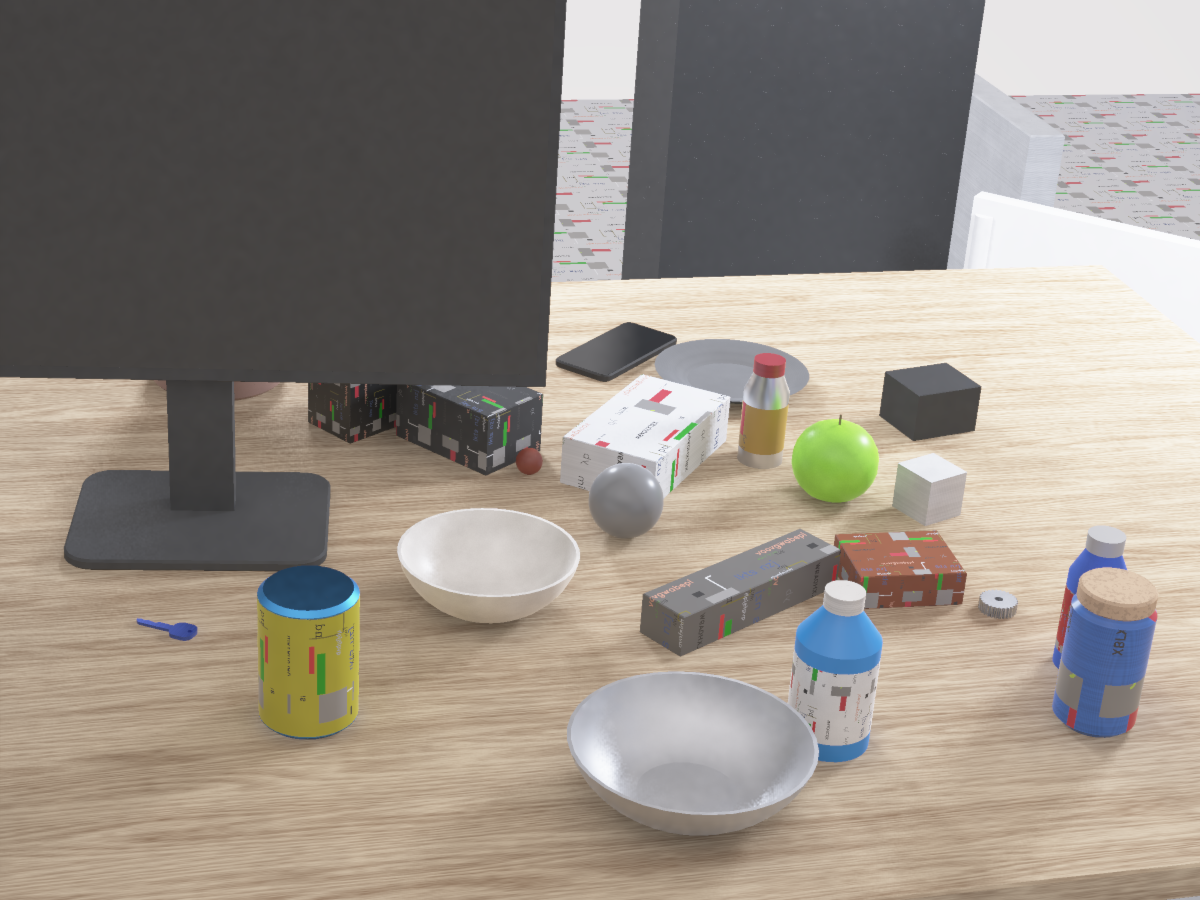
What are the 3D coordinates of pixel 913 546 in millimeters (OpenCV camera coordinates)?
(271, 83, 1770)

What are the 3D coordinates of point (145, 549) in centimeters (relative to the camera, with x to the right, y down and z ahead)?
(-38.3, 8.4, 172.6)

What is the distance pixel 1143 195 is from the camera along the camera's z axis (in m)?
5.85

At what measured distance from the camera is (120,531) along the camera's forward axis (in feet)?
5.75

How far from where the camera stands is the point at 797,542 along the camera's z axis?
1751 mm

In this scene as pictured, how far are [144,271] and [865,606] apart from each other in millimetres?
662

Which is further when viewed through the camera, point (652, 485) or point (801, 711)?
point (652, 485)

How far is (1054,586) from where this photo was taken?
5.860ft

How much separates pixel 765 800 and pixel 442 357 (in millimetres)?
501

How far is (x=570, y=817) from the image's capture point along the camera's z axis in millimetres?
1441

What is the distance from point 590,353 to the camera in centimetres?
216.4

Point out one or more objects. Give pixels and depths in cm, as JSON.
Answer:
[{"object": "plate", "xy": [723, 366], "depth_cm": 216.5}, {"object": "key", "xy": [174, 630], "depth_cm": 162.5}]

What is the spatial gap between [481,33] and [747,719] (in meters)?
0.58

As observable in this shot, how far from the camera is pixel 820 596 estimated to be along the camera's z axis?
1.75 m

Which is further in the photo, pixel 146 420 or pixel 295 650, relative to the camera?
pixel 146 420

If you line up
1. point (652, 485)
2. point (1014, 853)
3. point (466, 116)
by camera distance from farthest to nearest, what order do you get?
point (652, 485) > point (466, 116) > point (1014, 853)

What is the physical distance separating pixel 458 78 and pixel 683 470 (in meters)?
0.47

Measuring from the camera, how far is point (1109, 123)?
6.49m
